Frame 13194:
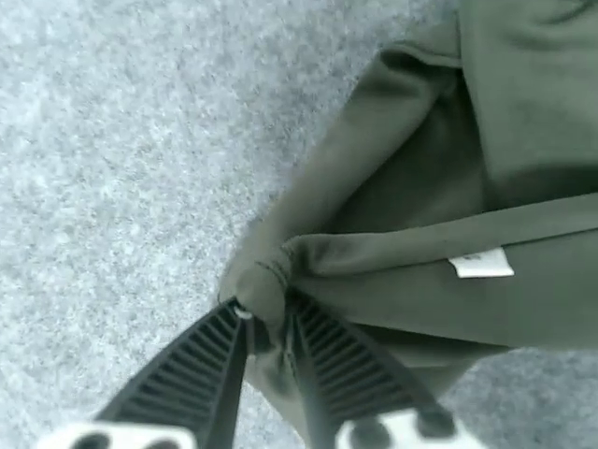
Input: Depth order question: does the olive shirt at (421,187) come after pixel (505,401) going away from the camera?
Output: no
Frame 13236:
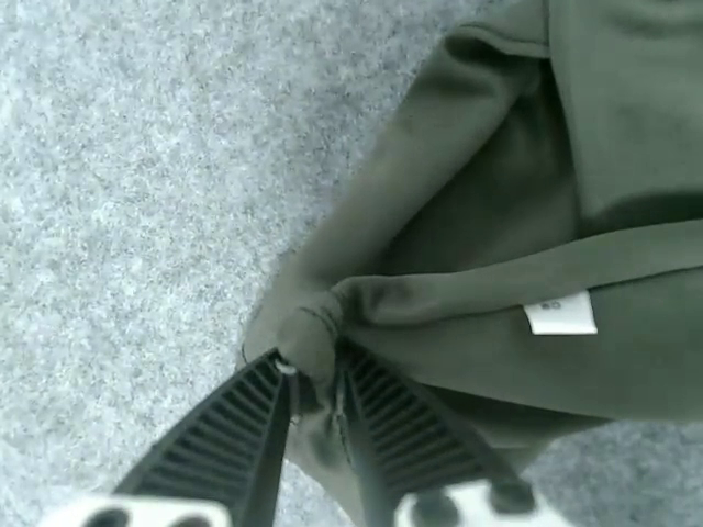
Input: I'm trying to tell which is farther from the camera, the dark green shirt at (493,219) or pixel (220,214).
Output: pixel (220,214)
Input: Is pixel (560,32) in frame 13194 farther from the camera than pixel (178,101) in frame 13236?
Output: no
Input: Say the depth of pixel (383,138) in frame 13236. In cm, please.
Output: about 15.0 cm
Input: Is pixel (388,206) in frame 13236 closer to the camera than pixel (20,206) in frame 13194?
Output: yes
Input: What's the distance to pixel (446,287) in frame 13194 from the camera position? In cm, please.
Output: about 12.9 cm
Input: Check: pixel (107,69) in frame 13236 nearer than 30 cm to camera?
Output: yes
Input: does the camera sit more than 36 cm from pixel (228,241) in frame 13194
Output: no
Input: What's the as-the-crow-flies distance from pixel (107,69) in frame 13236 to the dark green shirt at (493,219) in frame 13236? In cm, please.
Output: about 13.2 cm
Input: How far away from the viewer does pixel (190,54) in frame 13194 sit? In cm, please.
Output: about 16.9 cm
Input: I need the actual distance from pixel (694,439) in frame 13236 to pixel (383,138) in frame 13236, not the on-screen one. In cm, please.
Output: about 14.2 cm
